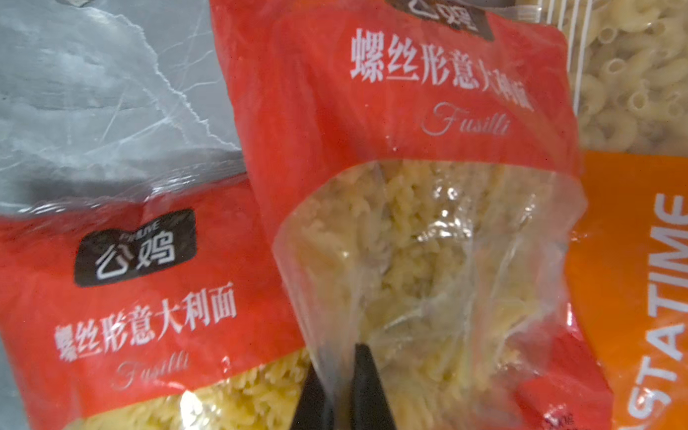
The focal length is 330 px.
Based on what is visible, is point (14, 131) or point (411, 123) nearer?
point (411, 123)

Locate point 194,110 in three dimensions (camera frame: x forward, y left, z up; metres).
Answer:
(0.181, 0.084, 0.055)

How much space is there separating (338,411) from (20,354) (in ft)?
0.502

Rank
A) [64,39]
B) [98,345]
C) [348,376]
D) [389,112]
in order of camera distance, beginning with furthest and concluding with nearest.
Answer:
[64,39]
[98,345]
[389,112]
[348,376]

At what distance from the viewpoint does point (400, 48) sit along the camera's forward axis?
4.24 inches

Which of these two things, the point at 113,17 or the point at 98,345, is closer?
the point at 98,345

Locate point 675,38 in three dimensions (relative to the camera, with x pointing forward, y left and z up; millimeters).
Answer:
(154, -160, 80)

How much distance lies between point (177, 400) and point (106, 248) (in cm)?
6.6

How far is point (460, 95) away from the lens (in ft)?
0.373

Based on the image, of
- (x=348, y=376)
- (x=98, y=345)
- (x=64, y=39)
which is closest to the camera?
(x=348, y=376)

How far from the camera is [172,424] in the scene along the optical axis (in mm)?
145

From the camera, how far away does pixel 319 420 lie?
0.234 feet

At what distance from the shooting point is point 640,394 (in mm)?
157

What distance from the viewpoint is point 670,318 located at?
15.1 cm

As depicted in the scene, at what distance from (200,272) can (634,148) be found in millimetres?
208

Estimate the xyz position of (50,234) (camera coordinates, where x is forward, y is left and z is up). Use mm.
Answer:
(148, 130, -8)

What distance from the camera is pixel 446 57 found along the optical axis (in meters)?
0.113

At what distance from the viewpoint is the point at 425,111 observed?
0.110 meters

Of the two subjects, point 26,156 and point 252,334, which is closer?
point 252,334

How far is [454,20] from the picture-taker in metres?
0.124

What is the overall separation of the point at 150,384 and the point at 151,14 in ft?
0.577

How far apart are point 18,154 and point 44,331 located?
0.100m
